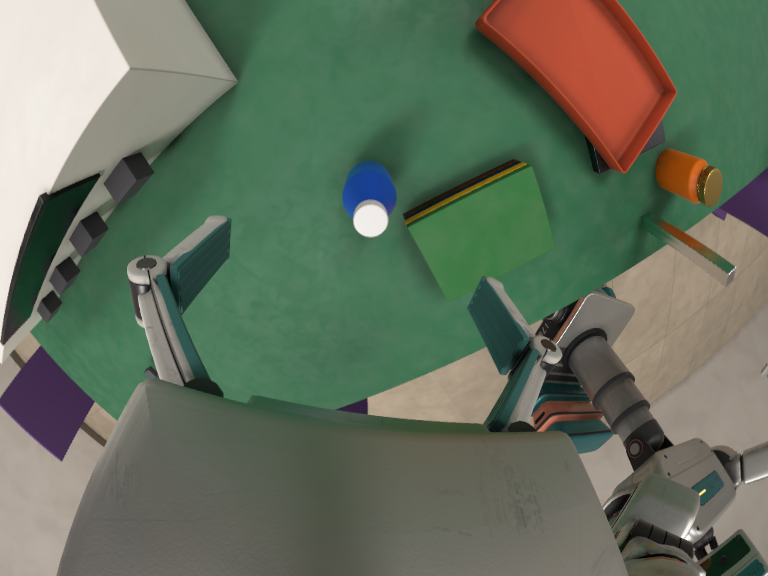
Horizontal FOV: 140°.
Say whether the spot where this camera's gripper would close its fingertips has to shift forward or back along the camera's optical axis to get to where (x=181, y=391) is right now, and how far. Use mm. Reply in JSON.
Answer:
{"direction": "back", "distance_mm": 126}

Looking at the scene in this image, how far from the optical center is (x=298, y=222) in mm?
423

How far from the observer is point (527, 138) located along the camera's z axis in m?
0.373

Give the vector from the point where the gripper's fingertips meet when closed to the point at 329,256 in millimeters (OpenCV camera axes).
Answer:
(-65, -33, 282)

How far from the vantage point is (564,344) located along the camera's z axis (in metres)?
0.918

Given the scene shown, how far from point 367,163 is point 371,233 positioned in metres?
0.139

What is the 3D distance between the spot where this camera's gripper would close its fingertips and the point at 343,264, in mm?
295

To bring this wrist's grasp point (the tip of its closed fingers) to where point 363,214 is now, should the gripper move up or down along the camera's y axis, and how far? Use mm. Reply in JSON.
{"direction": "up", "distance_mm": 49}

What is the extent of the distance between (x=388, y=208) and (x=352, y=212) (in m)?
0.036

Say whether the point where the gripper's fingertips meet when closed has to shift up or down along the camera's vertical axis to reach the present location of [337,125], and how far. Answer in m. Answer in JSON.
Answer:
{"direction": "up", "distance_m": 0.193}

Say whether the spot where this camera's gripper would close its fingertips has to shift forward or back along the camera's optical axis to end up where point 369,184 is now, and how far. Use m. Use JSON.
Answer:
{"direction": "forward", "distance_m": 0.126}

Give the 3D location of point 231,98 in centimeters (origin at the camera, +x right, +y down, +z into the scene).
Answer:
(-19.9, -24.7, 32.3)

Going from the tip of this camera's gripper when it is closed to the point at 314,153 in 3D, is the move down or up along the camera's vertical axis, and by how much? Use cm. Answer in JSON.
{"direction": "up", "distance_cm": 16.2}

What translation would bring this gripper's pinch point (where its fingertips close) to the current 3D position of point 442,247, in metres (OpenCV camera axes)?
(0.090, -0.039, 0.223)

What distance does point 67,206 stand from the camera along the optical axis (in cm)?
20.3

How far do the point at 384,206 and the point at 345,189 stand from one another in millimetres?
65

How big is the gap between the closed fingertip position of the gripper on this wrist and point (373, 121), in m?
0.272

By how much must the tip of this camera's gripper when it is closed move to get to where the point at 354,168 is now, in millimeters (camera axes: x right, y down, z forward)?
(-21, -132, 189)

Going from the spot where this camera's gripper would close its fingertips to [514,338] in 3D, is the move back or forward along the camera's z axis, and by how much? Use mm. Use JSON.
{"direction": "back", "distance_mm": 35}

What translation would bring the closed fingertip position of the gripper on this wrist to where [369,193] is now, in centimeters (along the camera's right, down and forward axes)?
(0.1, -7.7, 11.6)
